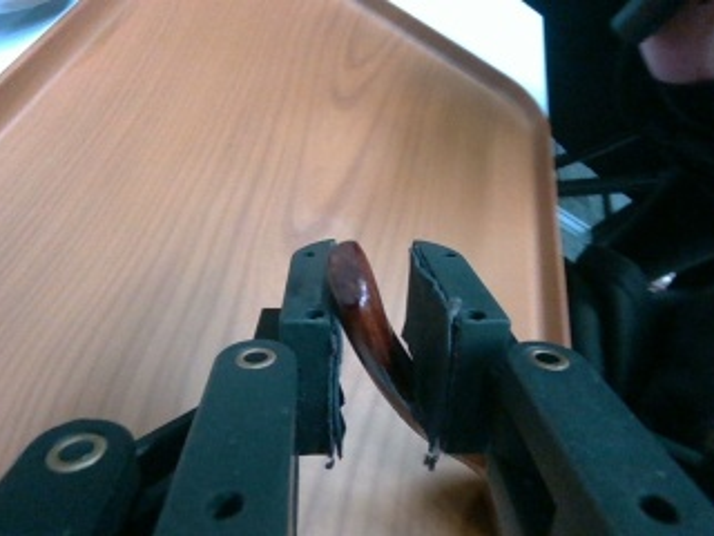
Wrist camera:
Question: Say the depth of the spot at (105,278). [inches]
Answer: 6.3 in

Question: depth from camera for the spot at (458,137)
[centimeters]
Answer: 30.4 cm

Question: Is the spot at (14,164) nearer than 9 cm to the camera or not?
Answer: no

